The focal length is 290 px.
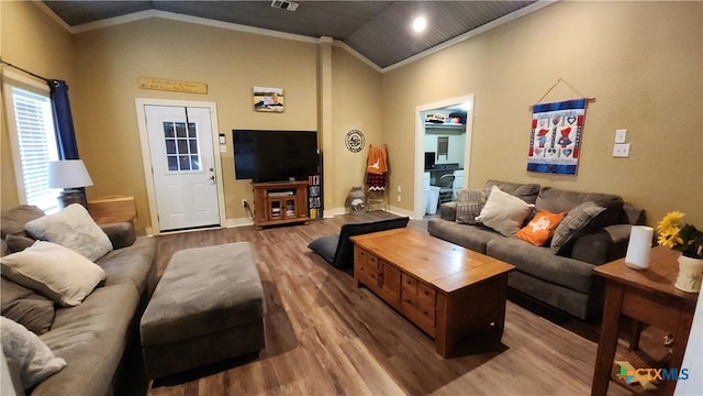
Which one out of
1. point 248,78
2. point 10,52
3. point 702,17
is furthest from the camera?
point 248,78

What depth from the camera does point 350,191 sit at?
5734 mm

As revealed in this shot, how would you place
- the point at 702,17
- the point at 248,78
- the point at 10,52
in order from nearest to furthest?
the point at 702,17
the point at 10,52
the point at 248,78

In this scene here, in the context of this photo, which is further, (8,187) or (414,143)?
(414,143)

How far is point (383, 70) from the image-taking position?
5711 mm

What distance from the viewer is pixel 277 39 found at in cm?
474

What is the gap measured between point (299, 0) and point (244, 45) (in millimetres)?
1276

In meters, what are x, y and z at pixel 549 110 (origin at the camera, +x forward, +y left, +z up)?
(3.08, -2.14, 0.94)

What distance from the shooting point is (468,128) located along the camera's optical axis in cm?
407

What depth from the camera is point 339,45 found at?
524 centimetres

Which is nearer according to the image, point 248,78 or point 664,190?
point 664,190

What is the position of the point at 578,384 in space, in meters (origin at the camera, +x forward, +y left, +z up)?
(1.56, -1.24, -1.02)

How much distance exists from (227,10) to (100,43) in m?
1.72

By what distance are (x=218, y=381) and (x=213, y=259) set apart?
2.91 feet

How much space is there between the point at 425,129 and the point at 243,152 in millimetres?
3201

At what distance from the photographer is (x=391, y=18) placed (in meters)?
4.18

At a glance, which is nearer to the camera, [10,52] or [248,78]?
[10,52]

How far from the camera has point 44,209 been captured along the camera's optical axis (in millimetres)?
2912

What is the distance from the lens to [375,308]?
233 cm

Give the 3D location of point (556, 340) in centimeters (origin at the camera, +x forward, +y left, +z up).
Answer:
(194, -139, -97)

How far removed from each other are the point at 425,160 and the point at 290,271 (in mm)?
3562

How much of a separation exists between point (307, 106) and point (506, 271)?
168 inches

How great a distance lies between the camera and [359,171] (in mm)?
5840
